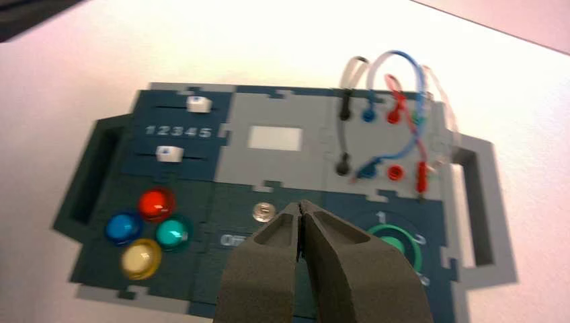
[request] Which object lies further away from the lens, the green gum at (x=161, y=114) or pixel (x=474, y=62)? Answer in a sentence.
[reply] No green gum in view, so I can't say.
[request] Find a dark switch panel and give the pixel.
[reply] (x=210, y=261)
